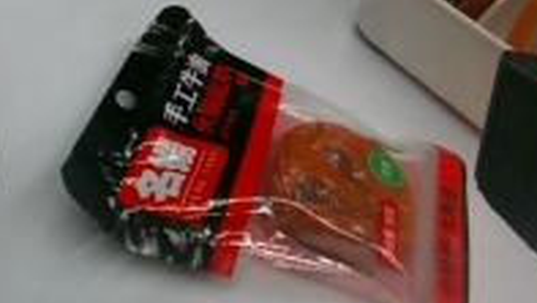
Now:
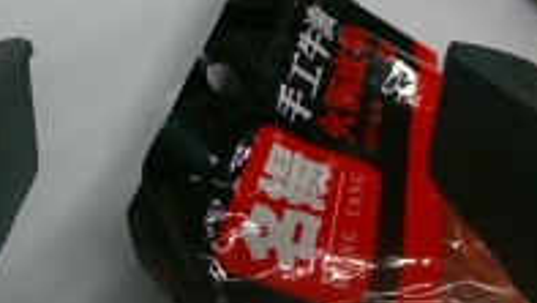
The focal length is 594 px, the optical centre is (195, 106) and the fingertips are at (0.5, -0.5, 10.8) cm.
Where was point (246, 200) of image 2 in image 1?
[139, 167]
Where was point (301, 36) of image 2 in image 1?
[182, 73]
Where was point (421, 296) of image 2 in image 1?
[243, 208]
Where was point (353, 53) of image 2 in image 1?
[220, 82]
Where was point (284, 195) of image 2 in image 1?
[164, 164]
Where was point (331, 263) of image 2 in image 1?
[188, 197]
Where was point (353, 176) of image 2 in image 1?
[210, 152]
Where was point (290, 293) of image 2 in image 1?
[161, 213]
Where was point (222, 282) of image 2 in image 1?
[120, 209]
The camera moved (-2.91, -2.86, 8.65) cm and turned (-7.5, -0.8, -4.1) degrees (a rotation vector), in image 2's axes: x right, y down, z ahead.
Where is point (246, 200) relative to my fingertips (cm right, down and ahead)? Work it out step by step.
Match in image 1: (139, 167)
Lens distortion: small
With the camera's turn undone = (139, 167) rotated by (7.5, 0.8, 4.1) degrees = (146, 85)
Parallax in y = 85 - 200 = -115 px
Pixels from centre = 85 - 106 = -21 px
Depth = (focal length * move down - pixels from centre * move ahead) / parallax = (594 * (-2.86) - (-21) * 8.65) / (-115) = (-1698.84 - (-181.65)) / (-115) = -1517.19 / (-115) = 13.2 cm
Right of the camera = (x - centre x) * depth / focal length = (246 - 195) * 13.2 / 594 = 1.1 cm
Down from the camera = (y - centre y) * depth / focal length = (200 - 106) * 13.2 / 594 = 2.1 cm
Offset = (right, down, depth) - fingertips = (1.1, 2.1, 13.2) - (0.5, -0.5, 10.8) = (0.6, 2.6, 2.4) cm
Would closing now pinch that exact spot? no
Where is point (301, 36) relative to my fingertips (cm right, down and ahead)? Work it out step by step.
Match in image 1: (182, 73)
Lens distortion: small
With the camera's turn undone = (182, 73) rotated by (7.5, 0.8, 4.1) degrees = (195, -7)
Parallax in x = 195 - 301 = -106 px
Pixels from centre = 195 - 195 = 0 px
Depth = (focal length * move right - pixels from centre * move ahead) / parallax = (594 * (-2.91) - 0 * 8.65) / (-106) = (-1728.54 - 0) / (-106) = -1728.54 / (-106) = 16.3 cm
Right of the camera = (x - centre x) * depth / focal length = (301 - 195) * 16.3 / 594 = 2.9 cm
Down from the camera = (y - centre y) * depth / focal length = (36 - 106) * 16.3 / 594 = -1.9 cm
Offset = (right, down, depth) - fingertips = (2.9, -1.9, 16.3) - (0.5, -0.5, 10.8) = (2.4, -1.4, 5.5) cm
Would closing now pinch that exact spot? no
